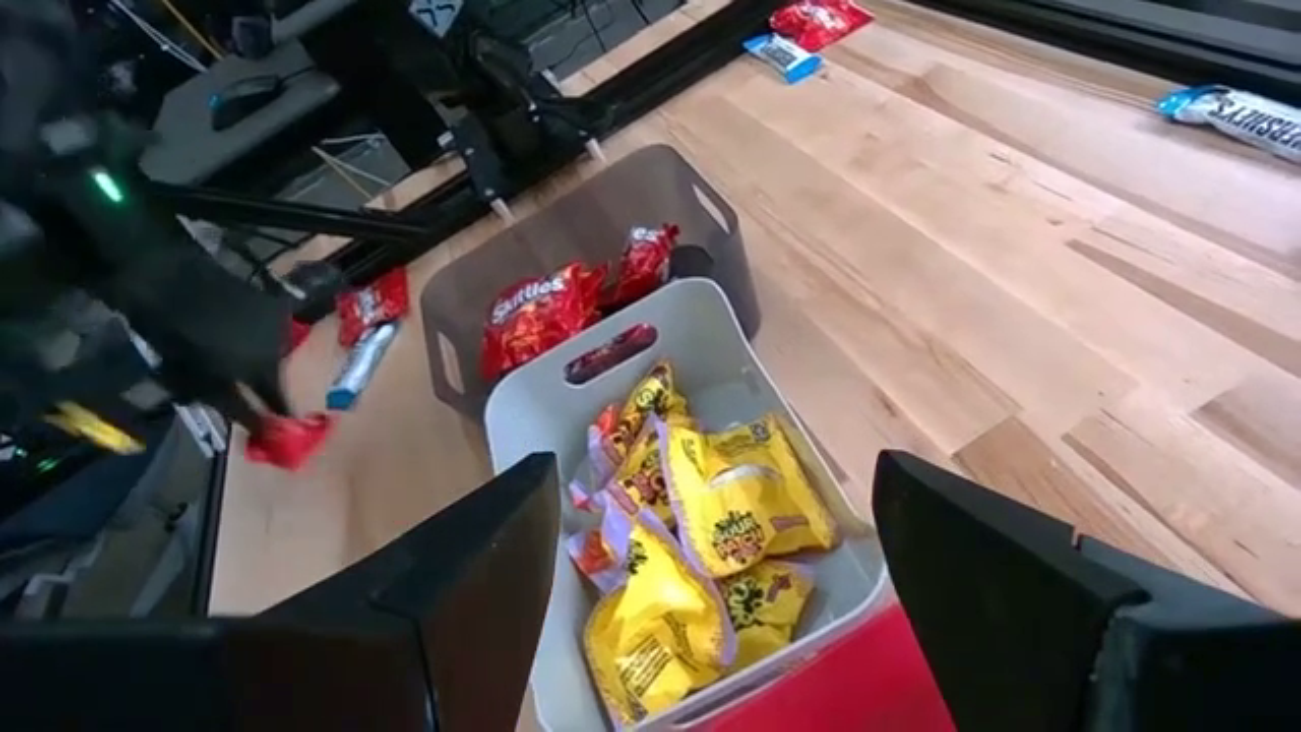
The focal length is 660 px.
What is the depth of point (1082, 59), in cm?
45.7
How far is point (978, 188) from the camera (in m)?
0.421
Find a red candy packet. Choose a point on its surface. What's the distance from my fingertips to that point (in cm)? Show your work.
Where the fingertips would meet: pixel (727, 477), depth ≈ 10.9 cm
Red candy packet: pixel (543, 308), depth ≈ 41.7 cm
Forward = object depth - fingertip depth = 41.7 - 10.9 = 30.8 cm
Right of the fingertips ≈ -8.6 cm
Down from the fingertips ≈ -5.5 cm
Straight-line distance = sqrt(forward^2 + right^2 + down^2) = sqrt(30.8^2 + (-8.6)^2 + (-5.5)^2) = 32.4 cm
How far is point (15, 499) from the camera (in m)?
0.640
